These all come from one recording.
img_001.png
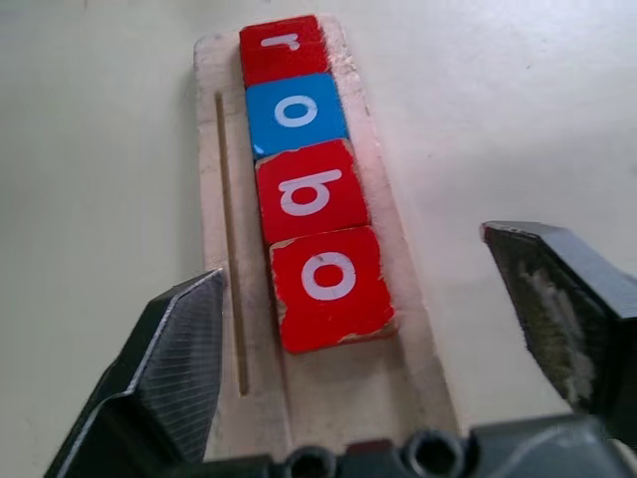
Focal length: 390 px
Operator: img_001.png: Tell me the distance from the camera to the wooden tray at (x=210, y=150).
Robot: Looks like 132 millimetres.
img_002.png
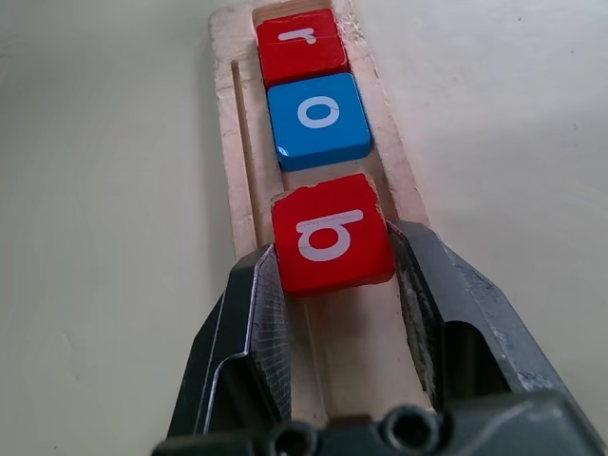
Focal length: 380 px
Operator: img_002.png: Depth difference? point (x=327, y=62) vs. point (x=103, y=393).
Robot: It's 22 millimetres deeper.
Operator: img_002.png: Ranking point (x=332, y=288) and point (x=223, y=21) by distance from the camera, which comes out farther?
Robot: Point (x=223, y=21), it's more distant.
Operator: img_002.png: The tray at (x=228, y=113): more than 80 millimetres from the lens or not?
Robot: yep
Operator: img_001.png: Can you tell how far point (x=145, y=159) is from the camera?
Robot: I'd estimate 142 millimetres.
